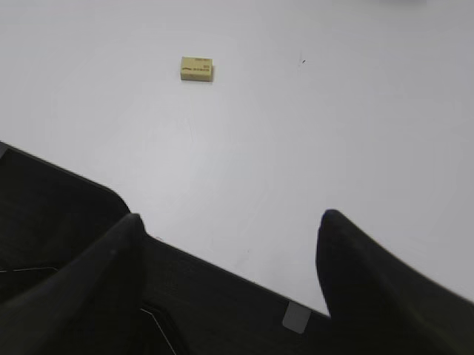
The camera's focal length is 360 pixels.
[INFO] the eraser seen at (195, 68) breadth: 3.2 centimetres
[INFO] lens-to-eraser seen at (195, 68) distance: 36.7 centimetres
